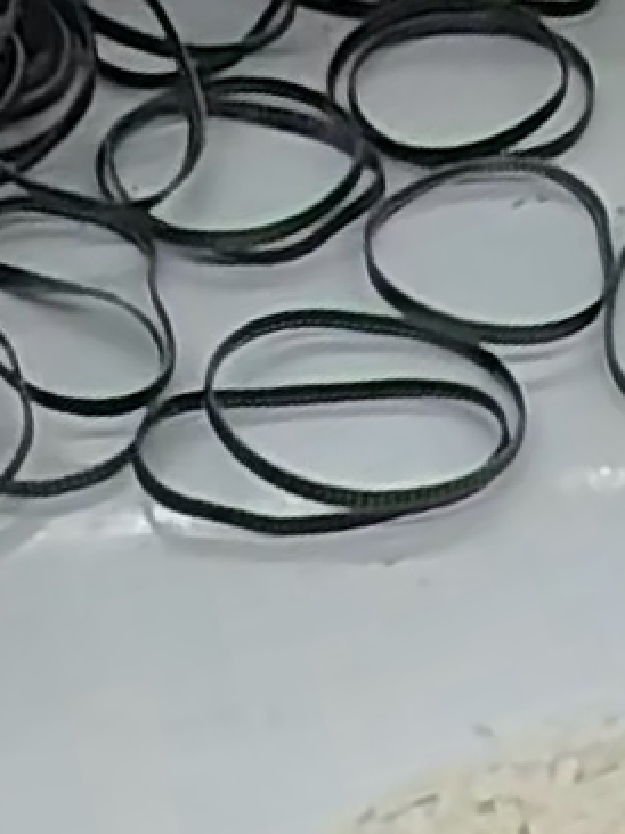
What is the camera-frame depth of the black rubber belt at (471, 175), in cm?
35.5
